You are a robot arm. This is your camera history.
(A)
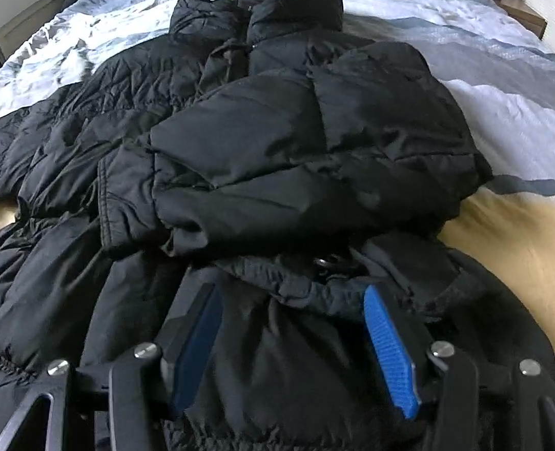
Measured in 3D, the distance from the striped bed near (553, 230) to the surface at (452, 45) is four hundred two millimetres.
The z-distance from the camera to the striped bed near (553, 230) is two hundred thirty-eight millimetres.
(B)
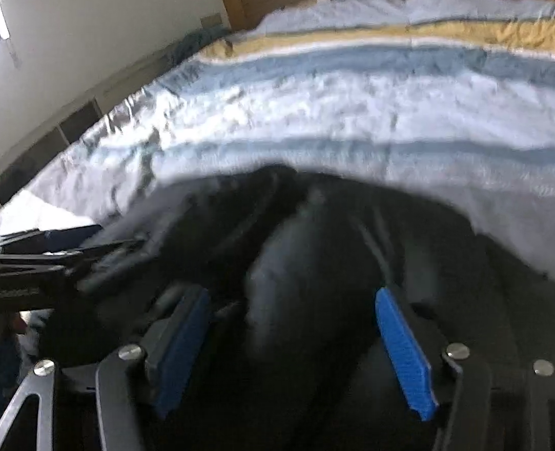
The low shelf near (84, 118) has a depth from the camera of one thousand four hundred sixty-seven millimetres.
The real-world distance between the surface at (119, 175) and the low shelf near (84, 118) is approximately one thousand two hundred thirty-three millimetres.
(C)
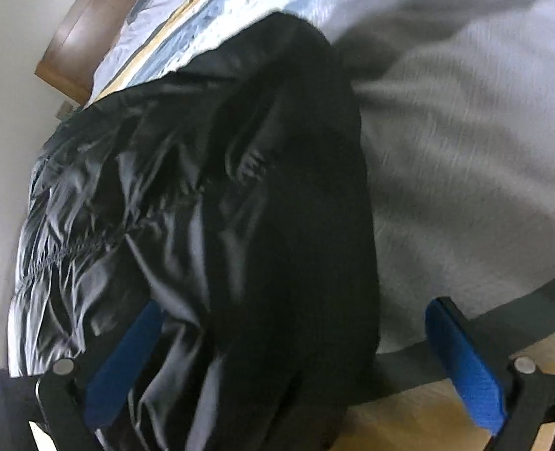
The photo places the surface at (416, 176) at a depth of one hundred seventy-two millimetres.
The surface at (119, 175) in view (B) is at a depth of six hundred twenty millimetres.
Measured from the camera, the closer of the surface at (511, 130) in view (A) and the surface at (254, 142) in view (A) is the surface at (254, 142) in view (A).
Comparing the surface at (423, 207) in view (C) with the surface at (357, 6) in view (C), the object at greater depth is the surface at (357, 6) in view (C).
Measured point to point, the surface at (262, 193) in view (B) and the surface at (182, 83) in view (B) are one thousand fifty-seven millimetres apart.
